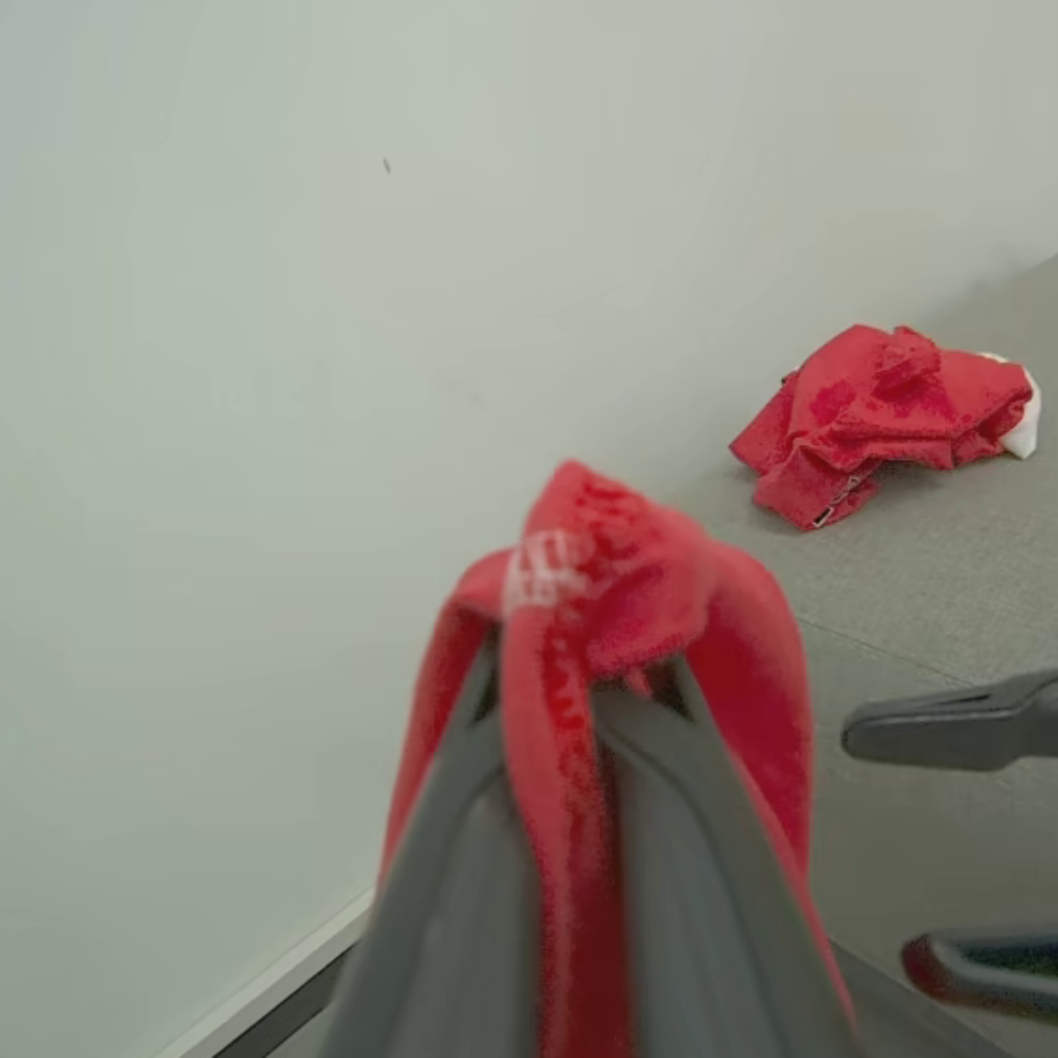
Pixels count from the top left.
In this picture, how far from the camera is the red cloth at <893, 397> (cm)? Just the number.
60.5
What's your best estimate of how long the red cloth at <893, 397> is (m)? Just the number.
0.182
